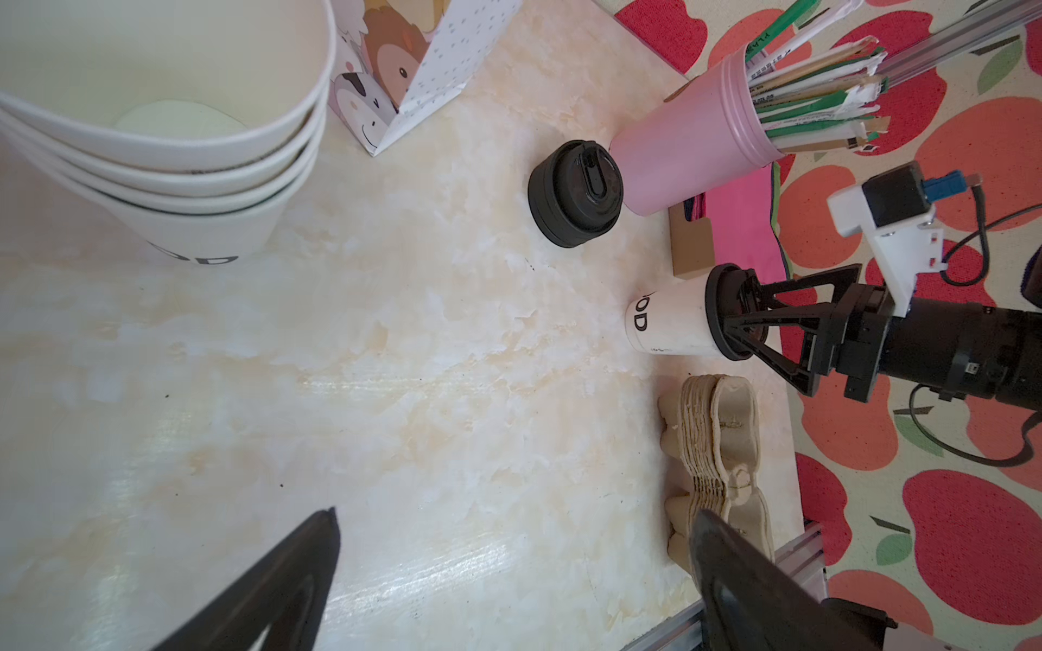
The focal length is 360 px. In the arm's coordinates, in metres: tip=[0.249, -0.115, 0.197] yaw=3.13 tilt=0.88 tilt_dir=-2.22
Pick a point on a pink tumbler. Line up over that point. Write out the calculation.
Pink tumbler: at (700, 141)
Spot straight below the gripper: (352, 447)
Error right in the image ≈ 0.278 m
Error up in the image ≈ 0.264 m
Image right, in the arm's axes = (cos(yaw), sin(yaw)) = (cos(3.13), sin(3.13)) = (-1.000, 0.012)
Image up, in the arm's axes = (-sin(yaw), cos(yaw)) = (-0.012, -1.000)
Move = error right × image right + error up × image up = 0.278 × (-1.000, 0.012) + 0.264 × (-0.012, -1.000) = (-0.281, -0.261) m
Target = tip + move = (0.249, -0.115) + (-0.281, -0.261) = (-0.032, -0.376) m
Length of the move = √((-0.281)² + (-0.261)²) = 0.384 m
Lined up already (within 0.02 m)? 0.384 ≥ 0.02, so no
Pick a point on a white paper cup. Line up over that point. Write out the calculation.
White paper cup: at (667, 324)
Spot straight below the gripper: (352, 447)
Error right in the image ≈ 0.281 m
Error up in the image ≈ 0.099 m
Image right, in the arm's axes = (cos(yaw), sin(yaw)) = (cos(3.13), sin(3.13)) = (-1.000, 0.012)
Image up, in the arm's axes = (-sin(yaw), cos(yaw)) = (-0.012, -1.000)
Move = error right × image right + error up × image up = 0.281 × (-1.000, 0.012) + 0.099 × (-0.012, -1.000) = (-0.282, -0.096) m
Target = tip + move = (0.249, -0.115) + (-0.282, -0.096) = (-0.033, -0.211) m
Length of the move = √((-0.282)² + (-0.096)²) = 0.298 m
Lined up already (within 0.02 m)? 0.298 ≥ 0.02, so no
